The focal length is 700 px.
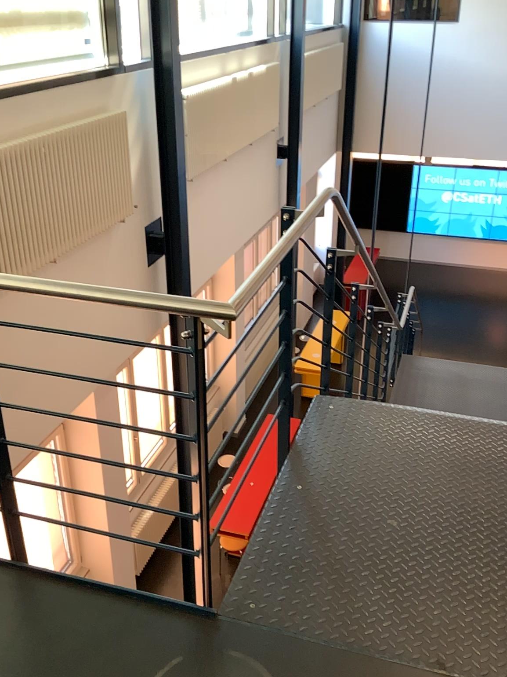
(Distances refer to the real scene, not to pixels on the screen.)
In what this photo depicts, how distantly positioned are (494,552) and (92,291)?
153 centimetres

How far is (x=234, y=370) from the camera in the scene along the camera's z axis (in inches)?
83.6

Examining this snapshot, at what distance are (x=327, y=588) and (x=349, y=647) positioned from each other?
22 centimetres

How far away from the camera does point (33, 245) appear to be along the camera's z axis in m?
4.04

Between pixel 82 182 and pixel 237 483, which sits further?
pixel 82 182

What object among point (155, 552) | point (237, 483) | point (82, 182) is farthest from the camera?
point (82, 182)

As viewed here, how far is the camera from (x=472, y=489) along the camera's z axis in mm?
2550

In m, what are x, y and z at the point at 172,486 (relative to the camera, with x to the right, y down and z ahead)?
(-0.25, 0.45, 2.13)

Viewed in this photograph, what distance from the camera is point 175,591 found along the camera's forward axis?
2.09m

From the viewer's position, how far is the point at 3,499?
224 centimetres

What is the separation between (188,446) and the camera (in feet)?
6.39

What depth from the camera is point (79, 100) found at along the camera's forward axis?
4511mm

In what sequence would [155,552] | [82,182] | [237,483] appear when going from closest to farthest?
1. [155,552]
2. [237,483]
3. [82,182]

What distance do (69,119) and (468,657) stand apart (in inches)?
147

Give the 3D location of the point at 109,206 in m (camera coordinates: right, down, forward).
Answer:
(-0.99, -0.91, 4.82)

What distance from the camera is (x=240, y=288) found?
1833 mm

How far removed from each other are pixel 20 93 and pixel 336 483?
9.45ft

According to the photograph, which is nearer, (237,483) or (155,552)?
(155,552)

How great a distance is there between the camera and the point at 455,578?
2159 millimetres

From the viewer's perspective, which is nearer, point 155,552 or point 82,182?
point 155,552

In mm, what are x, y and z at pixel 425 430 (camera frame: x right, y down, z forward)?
(720, 383, 2924)

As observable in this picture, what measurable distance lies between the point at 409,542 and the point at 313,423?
757mm

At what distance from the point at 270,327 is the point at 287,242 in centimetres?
42
